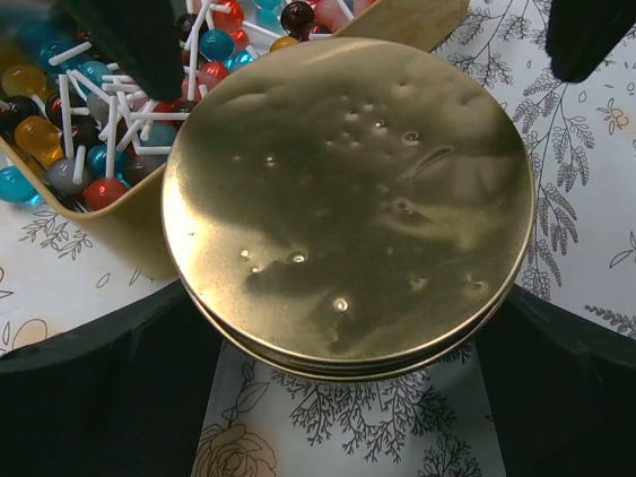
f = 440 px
So how far away from us is the round gold lid in this picture? No need to be exact.
Answer: 4 inches.
I'm curious how wide the round gold lid is. No need to be exact.
Answer: 3 inches.
